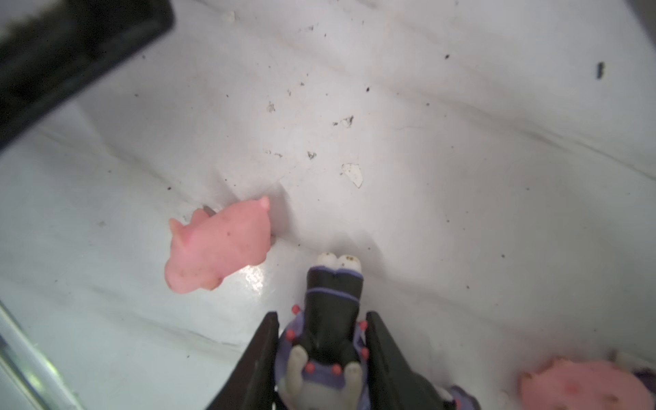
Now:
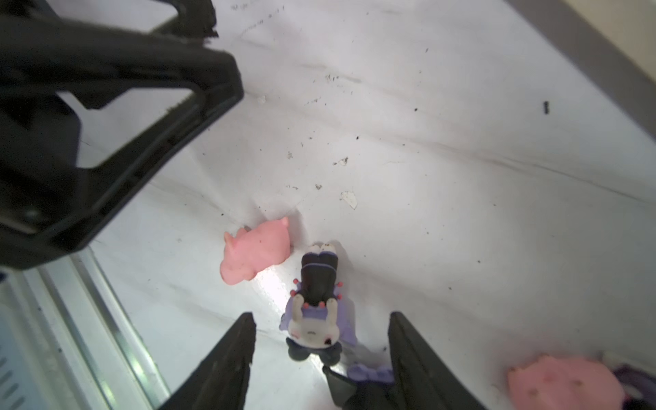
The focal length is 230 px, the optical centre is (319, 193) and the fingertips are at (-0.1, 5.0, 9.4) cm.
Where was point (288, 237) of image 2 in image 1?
[269, 224]
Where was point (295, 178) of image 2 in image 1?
[279, 141]
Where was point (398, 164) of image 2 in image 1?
[419, 130]
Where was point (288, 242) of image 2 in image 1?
[269, 232]
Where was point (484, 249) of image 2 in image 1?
[510, 242]
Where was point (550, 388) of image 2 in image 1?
[577, 401]
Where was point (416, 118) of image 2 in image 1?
[446, 69]
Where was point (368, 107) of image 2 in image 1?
[384, 47]
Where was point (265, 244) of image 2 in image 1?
[235, 238]
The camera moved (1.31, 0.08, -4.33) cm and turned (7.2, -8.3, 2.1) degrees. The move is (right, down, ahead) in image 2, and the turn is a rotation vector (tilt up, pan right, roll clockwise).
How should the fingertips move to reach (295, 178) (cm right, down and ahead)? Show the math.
In image 1: (279, 141)
Lens distortion: small
Without the rotation = (279, 141) rotated by (-7.2, 8.3, -2.1) degrees = (312, 172)
Shift in x = 312 - 295 = 17 px
Pixels from centre = 312 - 319 = -7 px
Depth = (focal length * move right - pixels from centre * move ahead) / shift = (230 * 1.31 - (-7) * (-4.33)) / 17 = (301.3 - 30.31) / 17 = 270.99 / 17 = 15.9 cm
Right of the camera = (x - centre x) * depth / focal length = (295 - 319) * 15.9 / 230 = -1.7 cm
Down from the camera = (y - centre y) * depth / focal length = (178 - 193) * 15.9 / 230 = -1.0 cm
Offset = (right, down, depth) - fingertips = (-1.7, -1.0, 15.9) - (-0.1, 5.0, 9.4) = (-1.6, -6.0, 6.5) cm
Is that point where the fingertips would close? no
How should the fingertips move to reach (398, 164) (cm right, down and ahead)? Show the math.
In image 1: (419, 130)
Lens distortion: small
Without the rotation = (419, 130) rotated by (-7.2, 8.3, -2.1) degrees = (456, 152)
Shift in x = 456 - 398 = 58 px
Pixels from centre = 456 - 319 = 137 px
Depth = (focal length * move right - pixels from centre * move ahead) / shift = (230 * 1.31 - 137 * (-4.33)) / 58 = (301.3 - (-593.21)) / 58 = 894.51 / 58 = 15.4 cm
Right of the camera = (x - centre x) * depth / focal length = (398 - 319) * 15.4 / 230 = 5.3 cm
Down from the camera = (y - centre y) * depth / focal length = (164 - 193) * 15.4 / 230 = -1.9 cm
Offset = (right, down, depth) - fingertips = (5.3, -1.9, 15.4) - (-0.1, 5.0, 9.4) = (5.4, -6.9, 6.0) cm
Is that point where the fingertips would close? no
